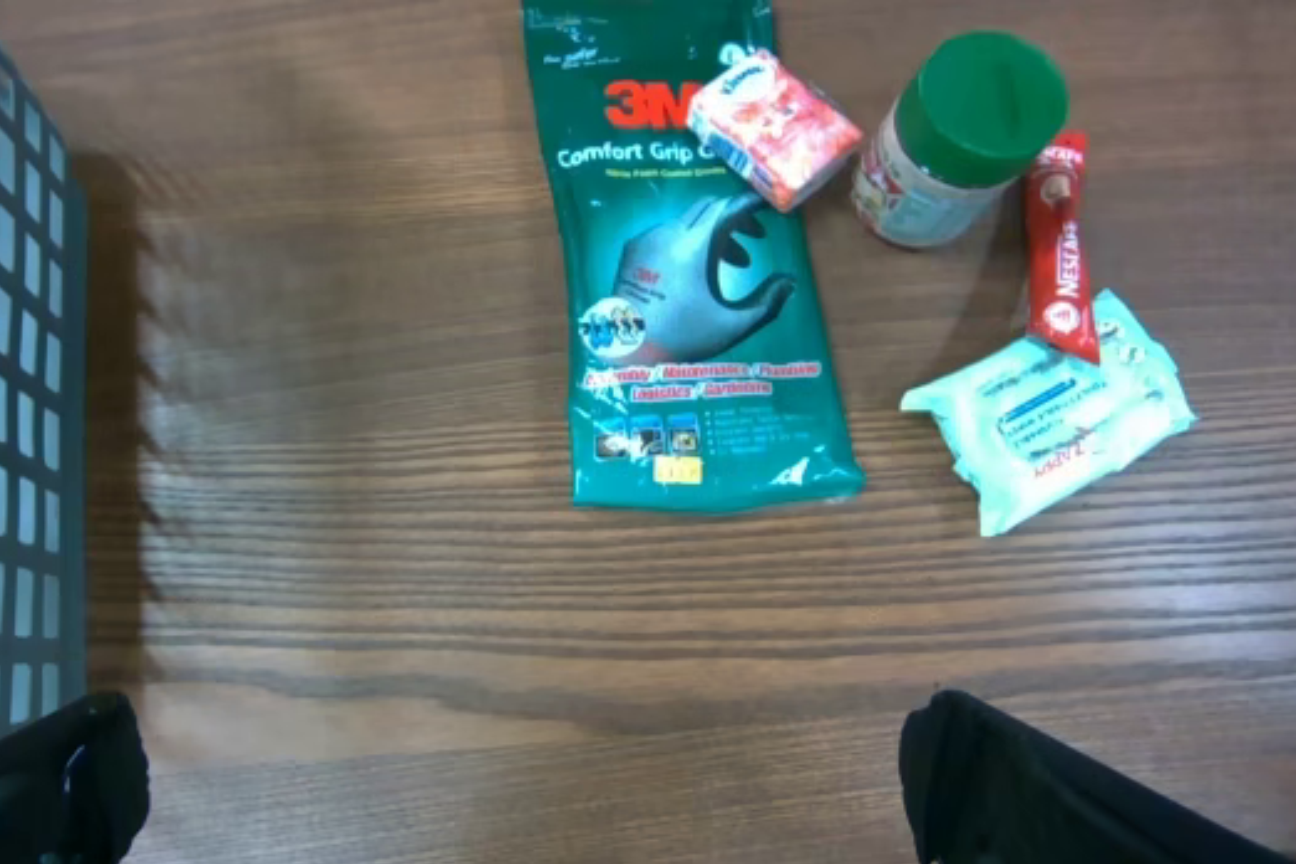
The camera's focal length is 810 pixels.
Prompt: When the jar is dragged toward the photo's centre, which side of it trails, right or left?
[a] left [b] right
Response: b

Prompt: After exchanging the two side halves of this picture, would the left half contain the jar?
[a] no [b] yes
Response: b

